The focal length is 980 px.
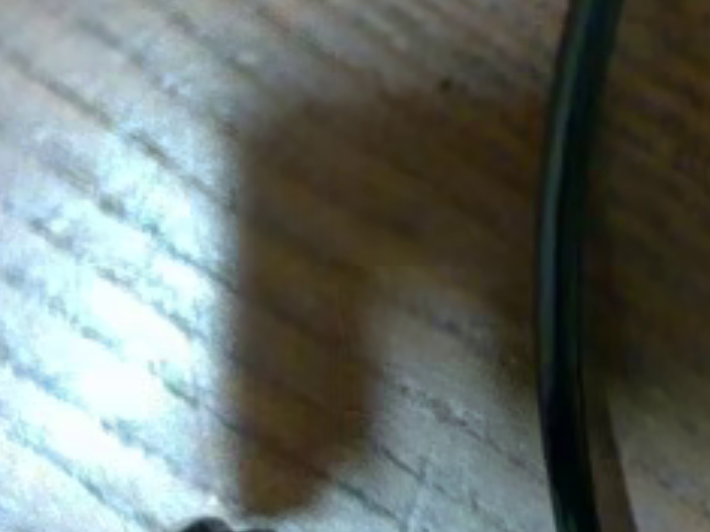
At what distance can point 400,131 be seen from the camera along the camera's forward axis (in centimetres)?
9.5

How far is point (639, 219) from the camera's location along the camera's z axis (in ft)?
0.311

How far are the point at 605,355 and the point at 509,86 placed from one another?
0.029 m

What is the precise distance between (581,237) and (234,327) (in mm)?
36

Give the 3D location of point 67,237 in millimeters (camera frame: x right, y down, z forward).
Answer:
(-27, -3, 102)

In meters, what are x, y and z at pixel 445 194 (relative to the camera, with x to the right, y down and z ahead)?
(0.009, -0.007, 0.096)

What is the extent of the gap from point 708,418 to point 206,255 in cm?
5.4

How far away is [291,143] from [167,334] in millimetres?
23

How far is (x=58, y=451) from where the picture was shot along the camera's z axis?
109 mm

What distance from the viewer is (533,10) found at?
9.0 centimetres

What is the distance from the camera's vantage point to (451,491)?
0.345 feet

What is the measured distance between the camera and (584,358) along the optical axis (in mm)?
99

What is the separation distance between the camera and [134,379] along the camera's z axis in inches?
4.15

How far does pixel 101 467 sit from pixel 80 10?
0.151 feet

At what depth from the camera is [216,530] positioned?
0.317 feet

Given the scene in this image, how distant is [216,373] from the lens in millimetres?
104

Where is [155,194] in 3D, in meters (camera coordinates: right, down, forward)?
(-0.019, -0.007, 0.100)
